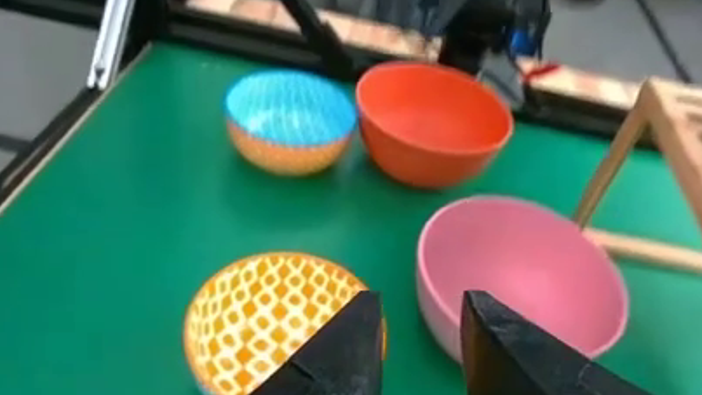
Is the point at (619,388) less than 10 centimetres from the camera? yes
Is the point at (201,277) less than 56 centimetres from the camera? yes
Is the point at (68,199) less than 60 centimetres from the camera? yes
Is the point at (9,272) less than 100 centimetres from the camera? yes
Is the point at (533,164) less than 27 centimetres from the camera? no
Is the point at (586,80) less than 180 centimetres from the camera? yes
